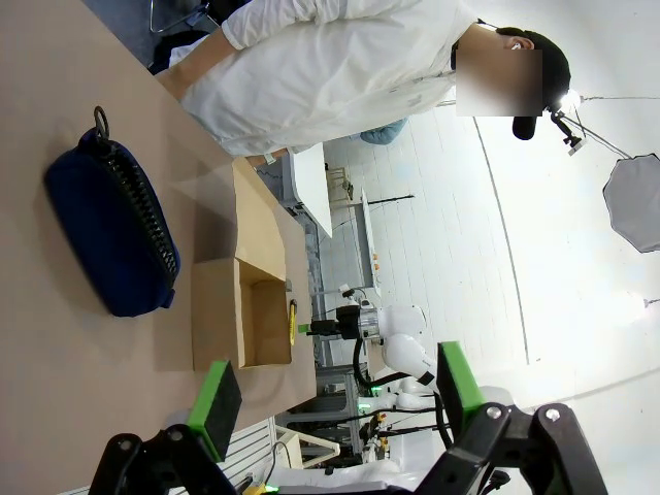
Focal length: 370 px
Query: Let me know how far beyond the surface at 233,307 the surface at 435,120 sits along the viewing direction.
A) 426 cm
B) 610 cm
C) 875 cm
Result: A
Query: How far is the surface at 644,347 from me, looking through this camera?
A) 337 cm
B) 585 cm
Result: A
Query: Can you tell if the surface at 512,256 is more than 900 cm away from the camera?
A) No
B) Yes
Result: A
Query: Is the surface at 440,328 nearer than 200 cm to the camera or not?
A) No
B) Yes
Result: A
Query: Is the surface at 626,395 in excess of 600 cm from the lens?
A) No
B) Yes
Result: A
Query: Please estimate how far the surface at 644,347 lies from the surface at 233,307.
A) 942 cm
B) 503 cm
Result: B
